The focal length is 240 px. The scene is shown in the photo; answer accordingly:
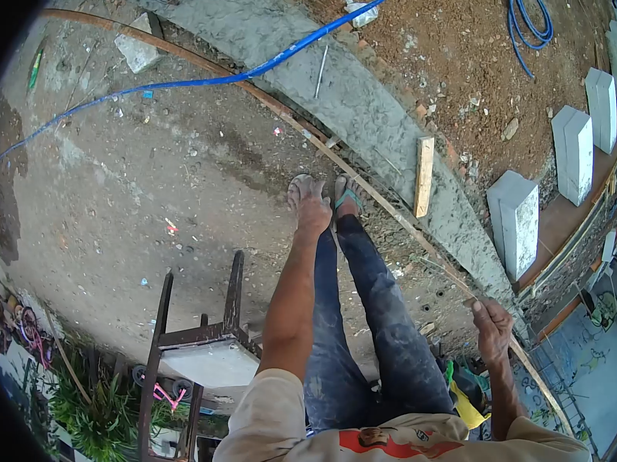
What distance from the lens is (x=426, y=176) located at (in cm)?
44.6

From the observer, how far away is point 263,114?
70.8cm

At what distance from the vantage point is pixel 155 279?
3.634 feet

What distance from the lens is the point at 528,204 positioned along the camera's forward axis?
26.59 inches

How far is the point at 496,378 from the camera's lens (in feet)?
0.822

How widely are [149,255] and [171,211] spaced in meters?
0.330

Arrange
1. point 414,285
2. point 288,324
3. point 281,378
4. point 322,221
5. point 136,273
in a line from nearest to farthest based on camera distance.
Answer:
point 281,378 → point 288,324 → point 322,221 → point 136,273 → point 414,285

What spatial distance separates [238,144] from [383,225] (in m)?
0.678

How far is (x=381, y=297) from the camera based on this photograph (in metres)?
0.560

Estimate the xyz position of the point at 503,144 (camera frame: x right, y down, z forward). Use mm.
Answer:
(840, -386, 725)

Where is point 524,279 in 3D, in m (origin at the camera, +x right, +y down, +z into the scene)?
(1.225, 0.288, 0.921)

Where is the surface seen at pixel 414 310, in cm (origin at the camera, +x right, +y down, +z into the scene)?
(70.6, 55.0, 143.9)

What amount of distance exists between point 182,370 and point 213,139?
0.950m

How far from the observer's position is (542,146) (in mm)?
717

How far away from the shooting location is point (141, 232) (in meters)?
0.919

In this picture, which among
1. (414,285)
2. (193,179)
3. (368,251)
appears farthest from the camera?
(414,285)

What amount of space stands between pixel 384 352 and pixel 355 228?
43.2cm

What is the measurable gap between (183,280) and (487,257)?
137.8 centimetres

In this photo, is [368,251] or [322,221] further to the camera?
[368,251]

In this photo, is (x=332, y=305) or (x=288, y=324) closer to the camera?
(x=288, y=324)

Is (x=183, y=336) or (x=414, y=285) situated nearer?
(x=183, y=336)

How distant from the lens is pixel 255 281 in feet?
3.766

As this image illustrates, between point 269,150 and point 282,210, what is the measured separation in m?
0.244
